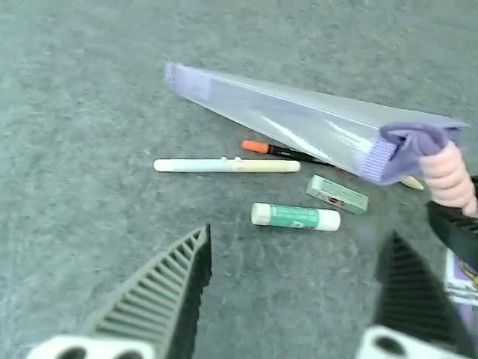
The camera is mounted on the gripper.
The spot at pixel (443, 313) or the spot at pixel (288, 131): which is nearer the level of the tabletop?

the spot at pixel (288, 131)

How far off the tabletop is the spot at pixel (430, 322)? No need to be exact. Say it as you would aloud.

twenty-two centimetres

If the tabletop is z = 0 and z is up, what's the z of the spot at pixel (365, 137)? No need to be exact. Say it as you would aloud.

seventeen centimetres

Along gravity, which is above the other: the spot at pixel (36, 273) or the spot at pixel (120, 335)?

the spot at pixel (120, 335)

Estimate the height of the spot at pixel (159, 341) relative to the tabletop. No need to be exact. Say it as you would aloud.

twenty centimetres

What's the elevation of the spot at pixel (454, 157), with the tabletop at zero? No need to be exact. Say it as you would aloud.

nineteen centimetres

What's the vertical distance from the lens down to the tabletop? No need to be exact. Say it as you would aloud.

twenty-nine centimetres

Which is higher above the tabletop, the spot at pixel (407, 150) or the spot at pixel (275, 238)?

the spot at pixel (407, 150)

